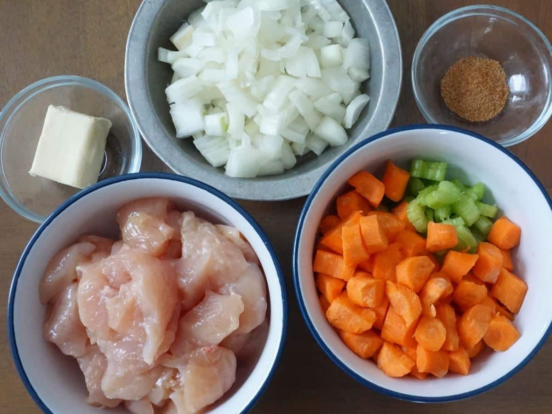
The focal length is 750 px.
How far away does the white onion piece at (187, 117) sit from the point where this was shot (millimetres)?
465 mm
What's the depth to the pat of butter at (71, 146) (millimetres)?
458 mm
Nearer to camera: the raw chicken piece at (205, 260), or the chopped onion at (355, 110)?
The raw chicken piece
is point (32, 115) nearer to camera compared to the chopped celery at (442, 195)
No
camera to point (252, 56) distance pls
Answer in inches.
18.0 in
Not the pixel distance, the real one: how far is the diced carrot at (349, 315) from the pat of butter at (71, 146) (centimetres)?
19.7 cm
